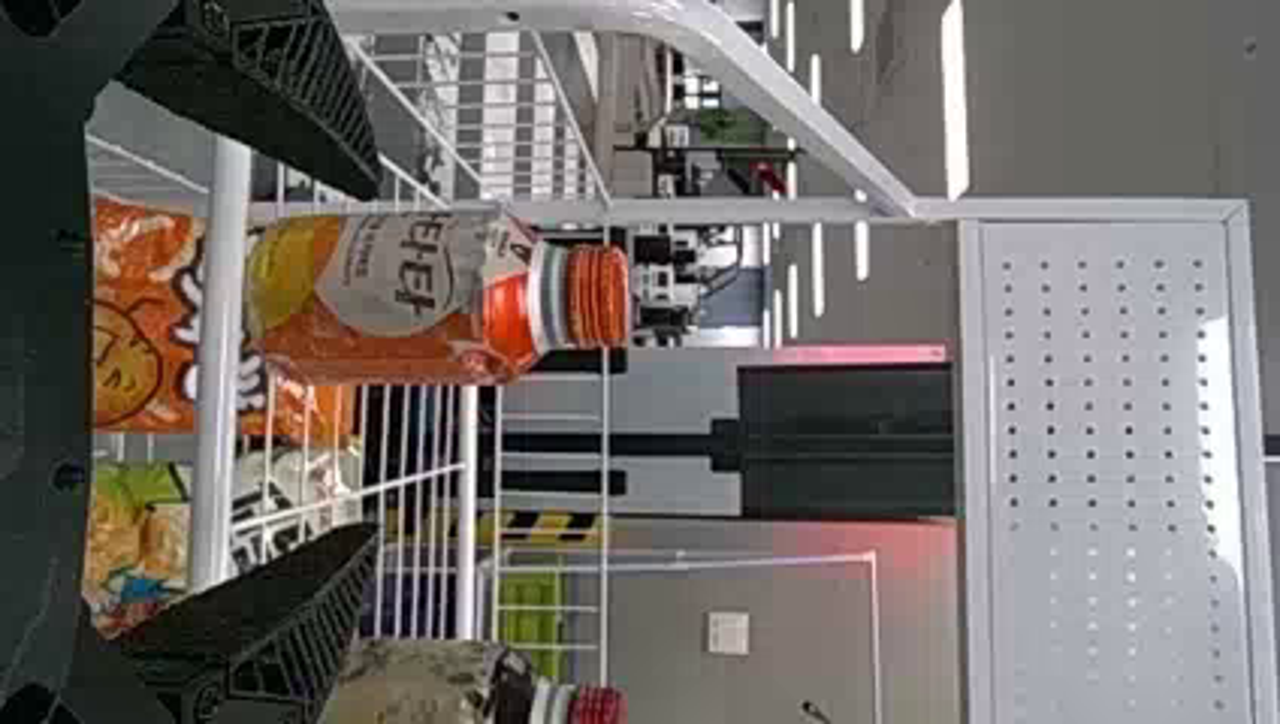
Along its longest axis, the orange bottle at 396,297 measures 13.0 centimetres.
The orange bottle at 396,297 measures 5.8 centimetres across.
